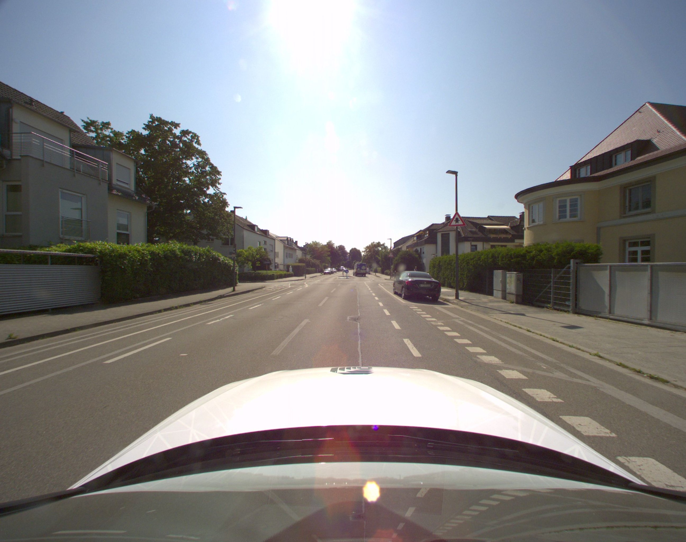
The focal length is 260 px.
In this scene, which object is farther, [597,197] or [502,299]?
[597,197]

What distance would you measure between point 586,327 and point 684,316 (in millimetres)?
1897

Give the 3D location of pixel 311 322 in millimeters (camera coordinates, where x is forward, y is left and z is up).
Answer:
(7090, 1013, -1440)

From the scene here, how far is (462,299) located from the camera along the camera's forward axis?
1182 cm

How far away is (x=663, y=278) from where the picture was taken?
650cm

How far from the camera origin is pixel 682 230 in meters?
12.9

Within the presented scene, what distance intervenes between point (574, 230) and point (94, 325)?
2464cm

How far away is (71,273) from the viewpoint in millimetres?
9565

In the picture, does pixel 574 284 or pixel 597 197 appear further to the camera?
pixel 597 197

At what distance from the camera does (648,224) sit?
14.2 meters

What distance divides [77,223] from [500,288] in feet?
70.9

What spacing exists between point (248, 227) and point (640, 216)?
1768 inches

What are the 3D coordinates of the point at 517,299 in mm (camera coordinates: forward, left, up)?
(11522, -7590, -1320)

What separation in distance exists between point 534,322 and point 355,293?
897 cm

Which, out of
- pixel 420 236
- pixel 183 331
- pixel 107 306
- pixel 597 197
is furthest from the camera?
pixel 420 236

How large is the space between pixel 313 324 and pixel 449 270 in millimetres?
15145

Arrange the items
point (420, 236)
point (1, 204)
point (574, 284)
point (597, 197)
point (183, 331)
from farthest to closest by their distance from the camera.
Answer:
point (420, 236) > point (597, 197) > point (1, 204) > point (574, 284) > point (183, 331)

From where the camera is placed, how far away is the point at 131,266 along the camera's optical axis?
1143 cm

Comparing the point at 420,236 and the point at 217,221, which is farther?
the point at 420,236

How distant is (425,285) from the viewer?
12097mm

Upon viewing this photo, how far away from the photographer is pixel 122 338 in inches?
226

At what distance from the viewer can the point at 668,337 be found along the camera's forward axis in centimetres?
553

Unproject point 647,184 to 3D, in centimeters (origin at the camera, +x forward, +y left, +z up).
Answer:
(1439, -1678, 471)
